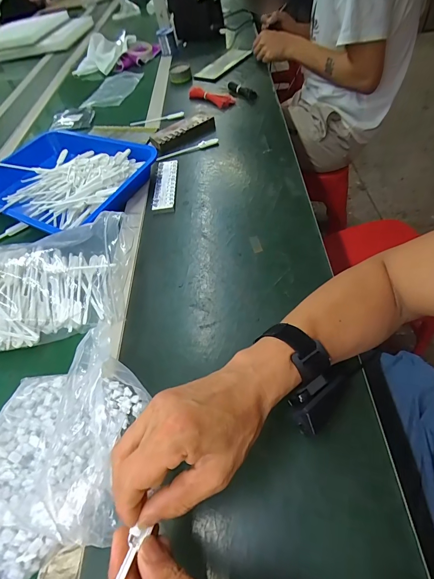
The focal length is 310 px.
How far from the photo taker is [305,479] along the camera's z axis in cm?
29.7

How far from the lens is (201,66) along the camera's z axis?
0.871 metres

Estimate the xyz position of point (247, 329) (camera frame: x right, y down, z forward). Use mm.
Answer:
(39, 51, 393)

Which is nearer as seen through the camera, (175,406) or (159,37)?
(175,406)

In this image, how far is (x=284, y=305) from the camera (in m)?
0.412

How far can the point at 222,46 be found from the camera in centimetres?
91.6

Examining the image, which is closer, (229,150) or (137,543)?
(137,543)

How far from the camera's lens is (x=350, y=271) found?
35.3cm

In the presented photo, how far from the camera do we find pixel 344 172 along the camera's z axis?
3.499 feet

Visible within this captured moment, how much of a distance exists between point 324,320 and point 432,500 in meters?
0.286

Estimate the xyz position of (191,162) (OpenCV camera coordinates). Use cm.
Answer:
(-5.1, -25.8, 62.6)

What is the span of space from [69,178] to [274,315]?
0.476 m

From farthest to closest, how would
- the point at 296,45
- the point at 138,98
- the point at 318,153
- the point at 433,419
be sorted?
the point at 318,153
the point at 138,98
the point at 296,45
the point at 433,419

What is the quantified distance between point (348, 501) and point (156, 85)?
38.11 inches

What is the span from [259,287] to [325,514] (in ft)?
0.852

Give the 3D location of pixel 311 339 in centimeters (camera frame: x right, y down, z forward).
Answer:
(8.8, 4.7, 28.8)

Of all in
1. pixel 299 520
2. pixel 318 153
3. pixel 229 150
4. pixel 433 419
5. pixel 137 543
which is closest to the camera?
pixel 137 543

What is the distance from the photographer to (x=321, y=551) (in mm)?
267

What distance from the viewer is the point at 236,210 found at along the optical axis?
0.533 m

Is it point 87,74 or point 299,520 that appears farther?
point 87,74

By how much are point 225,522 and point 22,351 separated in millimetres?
339

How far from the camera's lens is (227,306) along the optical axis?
42.0 centimetres

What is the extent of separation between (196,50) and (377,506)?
1.150 meters
